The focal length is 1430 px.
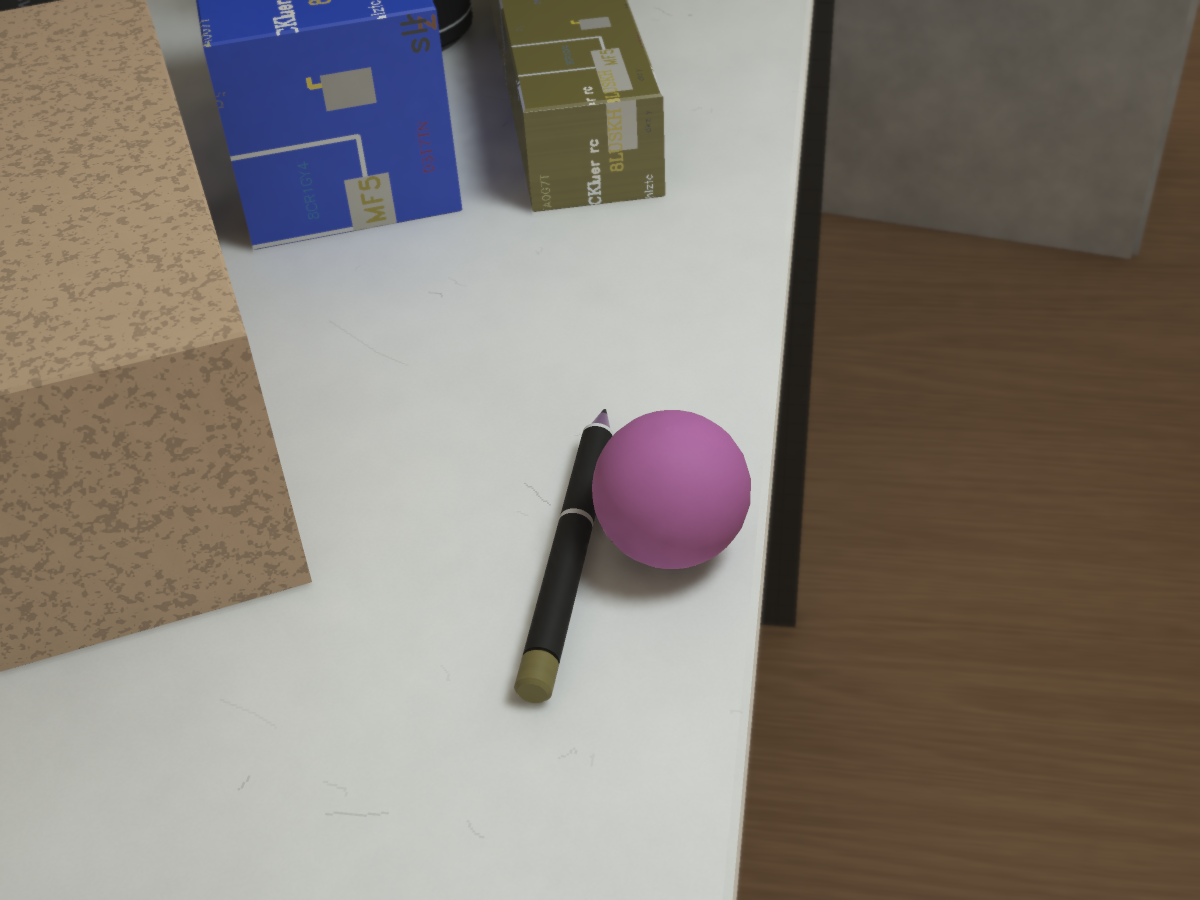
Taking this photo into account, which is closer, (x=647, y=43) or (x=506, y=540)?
(x=506, y=540)

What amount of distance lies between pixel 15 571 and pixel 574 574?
5.18 inches

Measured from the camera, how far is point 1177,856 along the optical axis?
1074 millimetres

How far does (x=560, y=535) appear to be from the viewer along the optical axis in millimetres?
365

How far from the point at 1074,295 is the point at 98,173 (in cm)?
140.5

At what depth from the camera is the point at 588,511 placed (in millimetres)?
373

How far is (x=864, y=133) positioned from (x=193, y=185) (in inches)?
55.00

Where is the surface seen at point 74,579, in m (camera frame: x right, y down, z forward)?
(-0.125, 0.031, 0.341)

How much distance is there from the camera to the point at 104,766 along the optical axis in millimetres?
329

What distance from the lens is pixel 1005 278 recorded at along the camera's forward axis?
163.6 centimetres

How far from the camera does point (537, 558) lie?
1.219 ft

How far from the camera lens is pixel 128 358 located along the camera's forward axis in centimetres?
31.0

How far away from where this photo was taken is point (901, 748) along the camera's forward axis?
1159mm

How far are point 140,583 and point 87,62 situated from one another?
16.6cm

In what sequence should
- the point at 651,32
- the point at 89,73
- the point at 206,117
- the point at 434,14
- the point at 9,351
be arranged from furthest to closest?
the point at 651,32, the point at 206,117, the point at 434,14, the point at 89,73, the point at 9,351

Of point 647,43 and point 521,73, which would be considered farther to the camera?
point 647,43

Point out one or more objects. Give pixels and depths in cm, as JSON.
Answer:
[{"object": "ball", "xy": [671, 489], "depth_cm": 34.0}, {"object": "box", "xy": [332, 113], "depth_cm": 46.2}]

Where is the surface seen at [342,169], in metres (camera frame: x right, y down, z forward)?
(-0.086, -0.093, 0.476)
